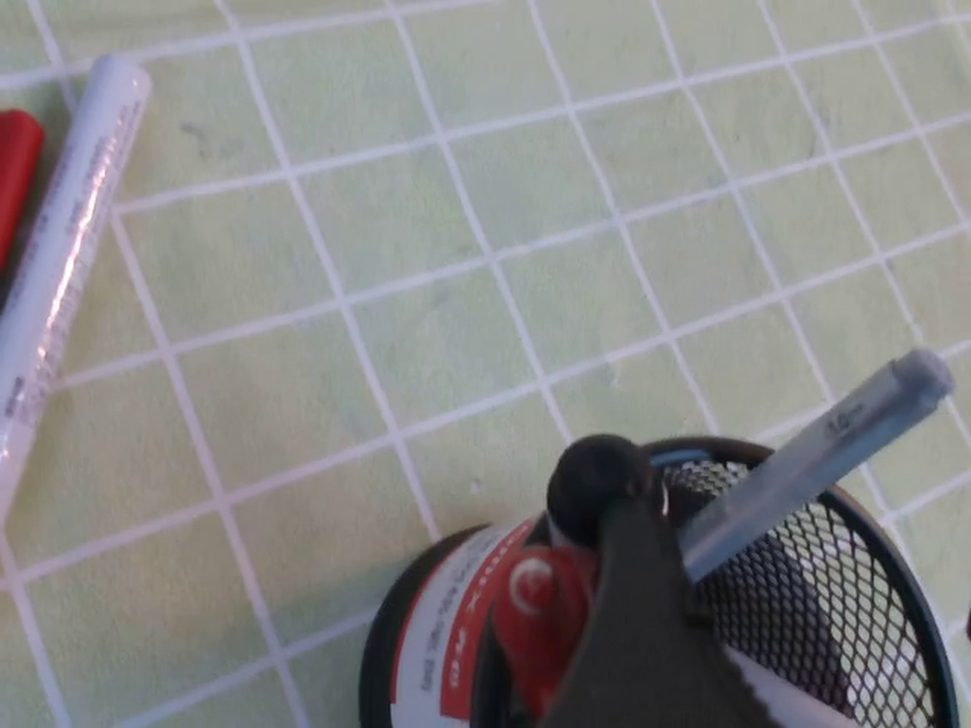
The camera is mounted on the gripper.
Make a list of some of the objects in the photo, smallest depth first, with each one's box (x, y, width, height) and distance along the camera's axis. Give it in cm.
1. gray marker: [678, 349, 276, 233]; 14.4 cm
2. white marker: [0, 56, 152, 470]; 21.2 cm

